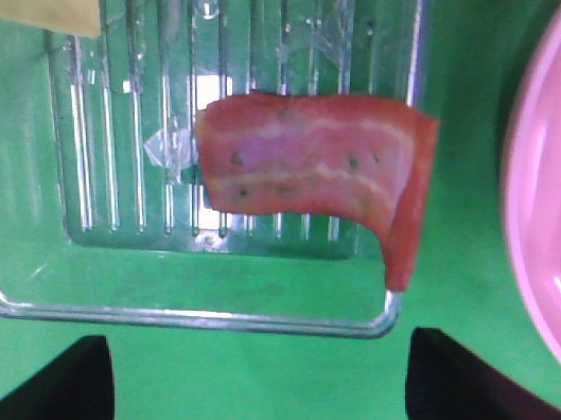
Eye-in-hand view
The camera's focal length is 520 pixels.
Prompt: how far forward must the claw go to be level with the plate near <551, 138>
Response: 7.9 centimeters

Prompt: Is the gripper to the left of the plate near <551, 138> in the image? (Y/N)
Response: Y

